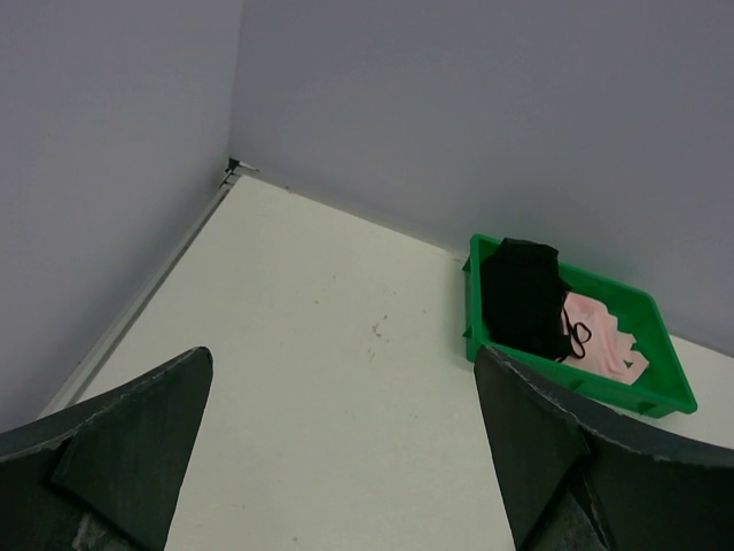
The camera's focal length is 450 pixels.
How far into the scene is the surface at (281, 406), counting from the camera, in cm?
53.9 centimeters
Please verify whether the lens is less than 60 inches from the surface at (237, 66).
yes
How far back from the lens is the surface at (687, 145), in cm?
66.4 centimeters
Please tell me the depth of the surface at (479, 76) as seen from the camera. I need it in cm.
65.5 centimeters
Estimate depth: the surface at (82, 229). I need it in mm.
455 millimeters
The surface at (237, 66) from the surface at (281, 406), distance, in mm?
536 millimeters
